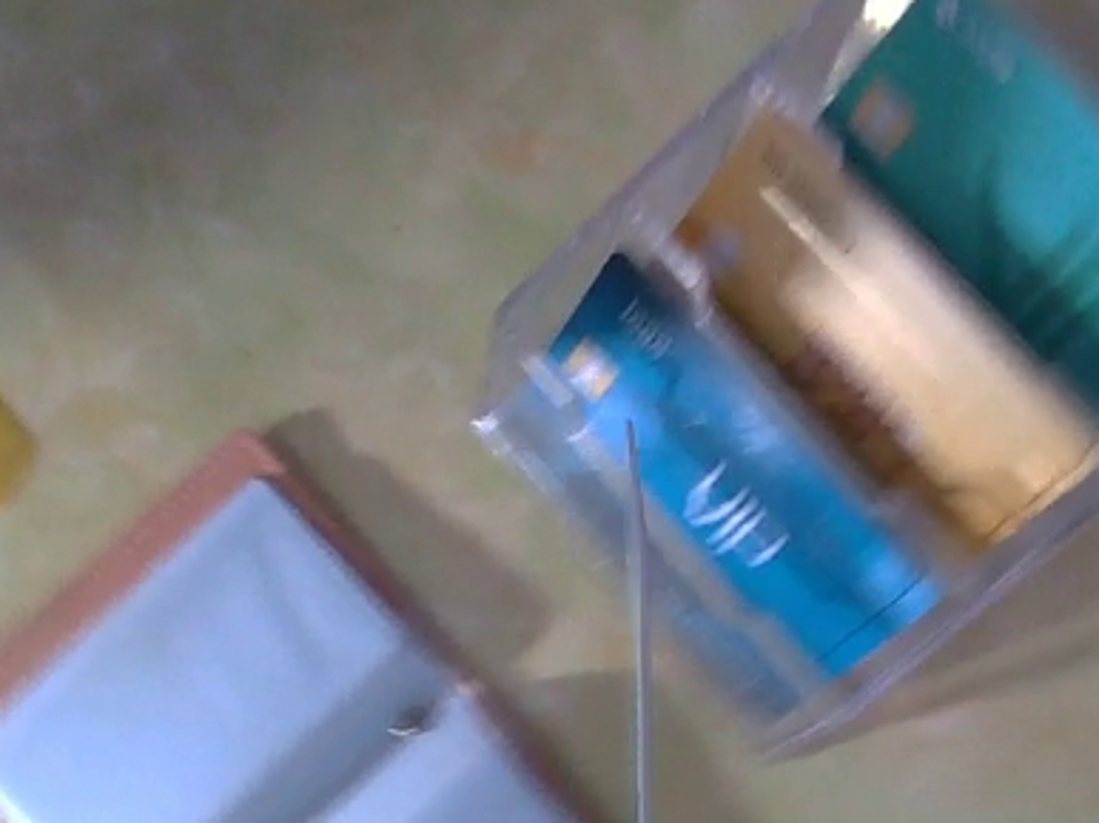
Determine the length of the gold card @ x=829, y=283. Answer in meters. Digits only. 0.088
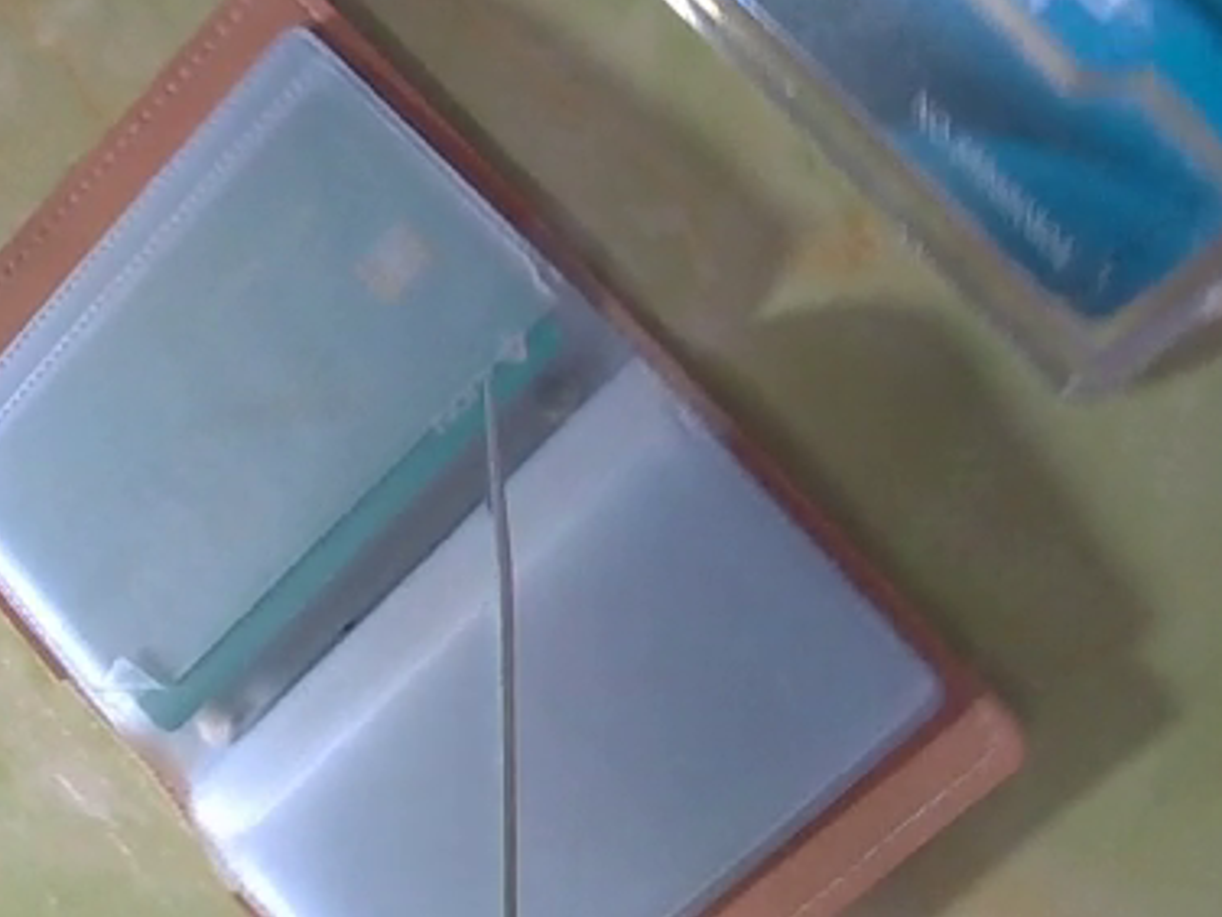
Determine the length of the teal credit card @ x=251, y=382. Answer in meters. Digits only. 0.096
